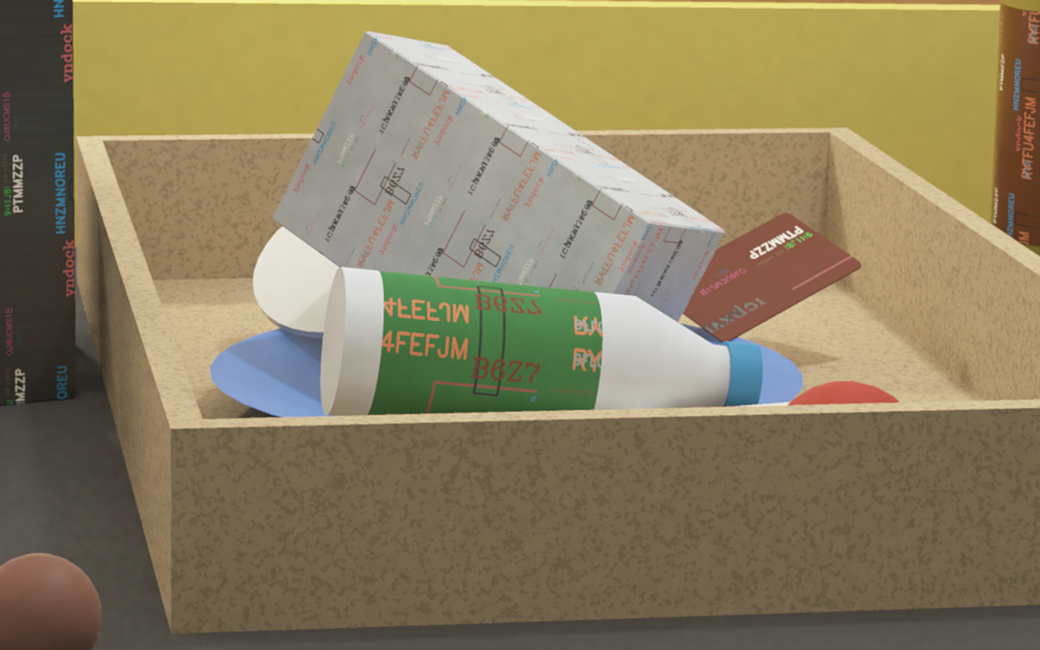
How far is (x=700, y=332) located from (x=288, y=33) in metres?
0.430

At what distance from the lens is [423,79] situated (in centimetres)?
160.6

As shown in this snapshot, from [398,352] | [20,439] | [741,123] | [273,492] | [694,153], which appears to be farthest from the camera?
[741,123]

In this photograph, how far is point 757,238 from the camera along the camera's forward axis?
175.8 cm

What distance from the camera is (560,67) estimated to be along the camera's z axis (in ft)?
6.789

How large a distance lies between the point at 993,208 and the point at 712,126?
25.6cm

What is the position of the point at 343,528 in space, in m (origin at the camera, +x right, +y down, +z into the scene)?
(-0.063, 0.072, 1.335)

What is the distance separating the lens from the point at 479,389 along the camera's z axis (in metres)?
1.476

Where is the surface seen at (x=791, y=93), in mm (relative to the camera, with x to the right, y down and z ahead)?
(151, -128, 2080)

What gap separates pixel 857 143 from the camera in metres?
1.914

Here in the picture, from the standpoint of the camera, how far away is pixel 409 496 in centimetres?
133.6

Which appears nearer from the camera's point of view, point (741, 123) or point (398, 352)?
point (398, 352)

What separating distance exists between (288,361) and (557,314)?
222 millimetres

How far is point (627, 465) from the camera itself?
134.8 centimetres

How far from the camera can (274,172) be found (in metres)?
1.901

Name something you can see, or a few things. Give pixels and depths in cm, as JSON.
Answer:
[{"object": "card", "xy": [764, 276], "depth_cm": 173.6}, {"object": "box", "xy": [482, 187], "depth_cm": 158.8}]

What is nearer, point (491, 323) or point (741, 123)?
point (491, 323)

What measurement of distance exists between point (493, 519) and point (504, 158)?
0.277 metres
